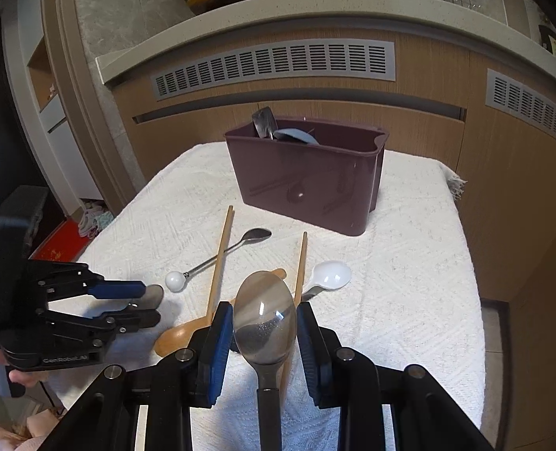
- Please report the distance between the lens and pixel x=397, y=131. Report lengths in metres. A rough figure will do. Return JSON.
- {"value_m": 0.42}
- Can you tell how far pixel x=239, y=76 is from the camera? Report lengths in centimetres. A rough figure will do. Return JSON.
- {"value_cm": 46}
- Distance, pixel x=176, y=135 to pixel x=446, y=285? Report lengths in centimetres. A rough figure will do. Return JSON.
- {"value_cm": 70}
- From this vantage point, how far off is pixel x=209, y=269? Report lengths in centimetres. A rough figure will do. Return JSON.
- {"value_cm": 26}
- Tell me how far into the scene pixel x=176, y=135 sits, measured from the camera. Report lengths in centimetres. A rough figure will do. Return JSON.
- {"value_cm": 62}
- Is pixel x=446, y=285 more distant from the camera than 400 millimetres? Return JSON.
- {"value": false}
